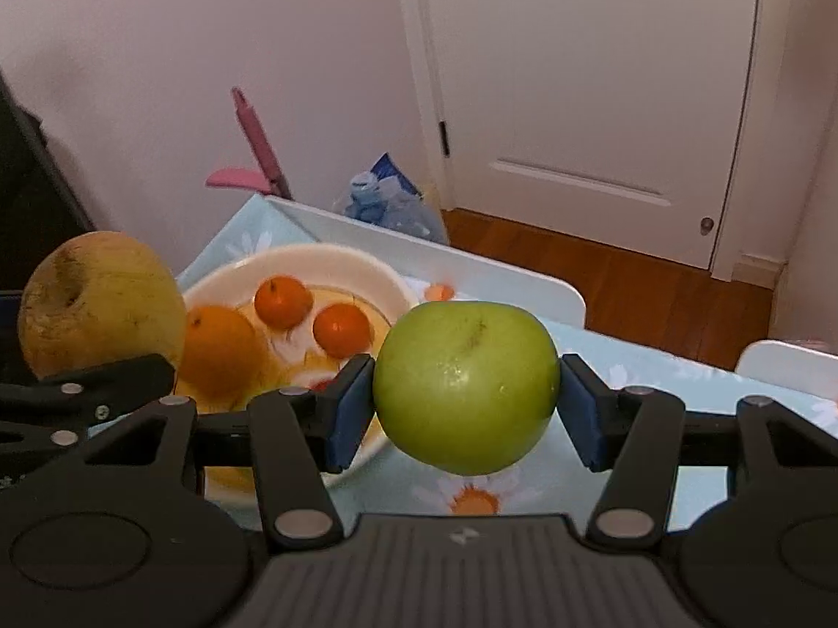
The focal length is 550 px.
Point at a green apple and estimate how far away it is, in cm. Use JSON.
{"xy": [464, 375], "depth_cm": 11.7}
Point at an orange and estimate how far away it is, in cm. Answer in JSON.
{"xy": [281, 299], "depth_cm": 35.7}
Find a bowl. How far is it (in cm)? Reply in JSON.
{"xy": [346, 270], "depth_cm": 38.1}
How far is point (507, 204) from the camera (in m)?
1.56
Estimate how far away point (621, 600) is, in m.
0.04
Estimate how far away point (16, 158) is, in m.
0.46
